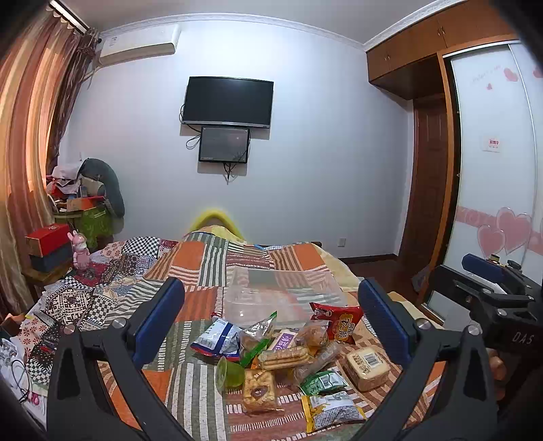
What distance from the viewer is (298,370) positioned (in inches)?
9.95

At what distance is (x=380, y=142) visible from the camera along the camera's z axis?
191.4cm

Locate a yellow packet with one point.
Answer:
(331,412)

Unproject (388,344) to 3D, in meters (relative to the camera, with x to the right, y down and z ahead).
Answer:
(0.054, 0.058, 0.073)

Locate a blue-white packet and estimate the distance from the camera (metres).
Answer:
[217, 339], 0.315 metres

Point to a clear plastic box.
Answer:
(282, 295)

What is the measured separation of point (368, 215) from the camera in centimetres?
208.7

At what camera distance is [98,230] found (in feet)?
4.016

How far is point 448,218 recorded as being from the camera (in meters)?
1.022

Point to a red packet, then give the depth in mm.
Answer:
[338,321], 363 mm

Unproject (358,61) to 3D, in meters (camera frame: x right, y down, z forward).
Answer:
(0.939, -1.719, 1.640)

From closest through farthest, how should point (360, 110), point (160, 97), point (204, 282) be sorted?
point (204, 282), point (160, 97), point (360, 110)

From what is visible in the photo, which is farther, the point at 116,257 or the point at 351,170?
the point at 351,170

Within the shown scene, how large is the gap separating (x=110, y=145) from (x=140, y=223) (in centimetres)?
78.2

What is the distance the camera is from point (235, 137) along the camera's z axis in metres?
1.546

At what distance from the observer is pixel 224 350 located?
308mm

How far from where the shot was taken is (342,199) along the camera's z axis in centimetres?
196.7

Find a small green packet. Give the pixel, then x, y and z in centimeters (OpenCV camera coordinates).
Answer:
(322, 382), at (7.6, 24.3, 23.5)

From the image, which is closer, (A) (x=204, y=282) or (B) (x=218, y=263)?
(A) (x=204, y=282)

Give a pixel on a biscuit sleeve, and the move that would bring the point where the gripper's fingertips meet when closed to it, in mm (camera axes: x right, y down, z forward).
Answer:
(283, 358), offset (18, 172, 131)

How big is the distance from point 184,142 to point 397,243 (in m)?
2.566

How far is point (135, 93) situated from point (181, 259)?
5.330ft

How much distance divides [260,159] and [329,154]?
0.650m
